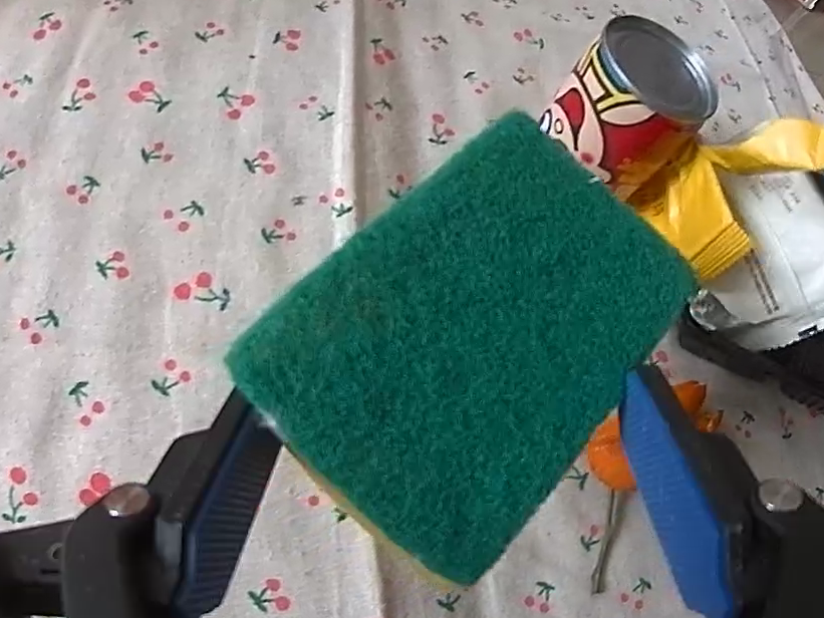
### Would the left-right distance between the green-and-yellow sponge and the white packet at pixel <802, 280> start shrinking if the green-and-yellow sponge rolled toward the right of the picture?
yes

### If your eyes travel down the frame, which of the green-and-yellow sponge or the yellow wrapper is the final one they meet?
the green-and-yellow sponge

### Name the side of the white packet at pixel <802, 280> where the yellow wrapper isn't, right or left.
right

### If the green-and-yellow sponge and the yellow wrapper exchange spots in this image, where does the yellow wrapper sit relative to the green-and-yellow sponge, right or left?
left

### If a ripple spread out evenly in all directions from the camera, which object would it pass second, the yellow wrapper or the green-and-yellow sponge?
the yellow wrapper

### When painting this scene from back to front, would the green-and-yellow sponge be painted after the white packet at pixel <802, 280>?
yes

